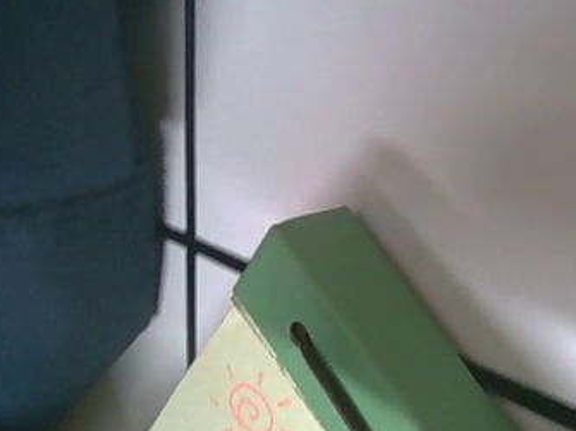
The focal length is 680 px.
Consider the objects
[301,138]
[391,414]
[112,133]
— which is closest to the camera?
[391,414]

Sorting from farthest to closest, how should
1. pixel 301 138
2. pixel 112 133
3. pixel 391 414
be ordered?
pixel 112 133
pixel 301 138
pixel 391 414

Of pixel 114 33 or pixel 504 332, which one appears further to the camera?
pixel 114 33

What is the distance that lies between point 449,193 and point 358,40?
0.03 meters

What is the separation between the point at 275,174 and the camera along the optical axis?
13.2cm

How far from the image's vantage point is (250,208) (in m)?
0.14

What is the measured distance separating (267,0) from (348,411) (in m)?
0.07

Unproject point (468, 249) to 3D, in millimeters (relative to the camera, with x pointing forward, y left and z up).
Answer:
(102, -28, -5)

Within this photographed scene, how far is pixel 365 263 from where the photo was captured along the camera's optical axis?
0.353 feet

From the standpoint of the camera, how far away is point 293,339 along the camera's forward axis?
0.10 m

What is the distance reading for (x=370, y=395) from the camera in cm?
9.6

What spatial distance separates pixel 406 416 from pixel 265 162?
0.198 ft

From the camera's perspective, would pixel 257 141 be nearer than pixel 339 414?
No

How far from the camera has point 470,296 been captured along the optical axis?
10.3cm

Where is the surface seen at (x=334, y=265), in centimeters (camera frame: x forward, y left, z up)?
(10.5, -0.7, -0.8)

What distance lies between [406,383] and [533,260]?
0.99 inches

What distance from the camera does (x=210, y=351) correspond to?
0.434 ft

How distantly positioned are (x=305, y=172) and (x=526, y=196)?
45mm

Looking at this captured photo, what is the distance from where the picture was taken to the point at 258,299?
111mm

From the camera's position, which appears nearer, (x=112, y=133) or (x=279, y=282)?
(x=279, y=282)

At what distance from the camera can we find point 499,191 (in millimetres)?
96

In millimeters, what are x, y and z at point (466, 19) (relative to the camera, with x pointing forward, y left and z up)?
(96, -25, 28)
